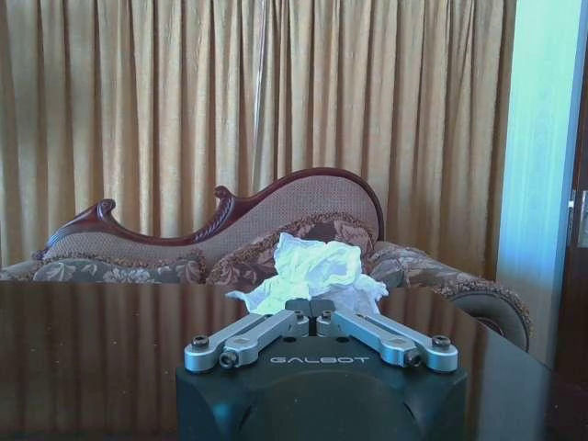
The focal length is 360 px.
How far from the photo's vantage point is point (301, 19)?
87.59 inches

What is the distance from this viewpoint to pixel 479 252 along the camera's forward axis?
94.83 inches

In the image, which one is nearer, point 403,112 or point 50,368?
point 50,368

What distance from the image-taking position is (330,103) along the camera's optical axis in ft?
7.500

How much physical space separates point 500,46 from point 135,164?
8.054 ft

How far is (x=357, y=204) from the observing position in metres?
1.732

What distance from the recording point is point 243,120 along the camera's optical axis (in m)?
2.233

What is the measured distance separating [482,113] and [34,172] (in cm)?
288.0

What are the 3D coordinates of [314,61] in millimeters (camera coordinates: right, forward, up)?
(154, 2264, 1024)

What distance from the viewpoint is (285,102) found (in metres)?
2.267

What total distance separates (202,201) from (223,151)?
0.345m

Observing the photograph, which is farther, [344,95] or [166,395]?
[344,95]

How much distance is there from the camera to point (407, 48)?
2.278m

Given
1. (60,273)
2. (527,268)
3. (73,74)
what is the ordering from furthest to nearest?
(73,74) > (527,268) > (60,273)

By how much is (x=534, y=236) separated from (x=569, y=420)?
174.0 cm

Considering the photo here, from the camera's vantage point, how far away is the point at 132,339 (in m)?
0.385

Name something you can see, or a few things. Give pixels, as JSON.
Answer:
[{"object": "wad", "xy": [310, 274]}]

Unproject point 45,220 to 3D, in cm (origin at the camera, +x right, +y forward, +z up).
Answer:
(-155.1, 225.2, 1.6)
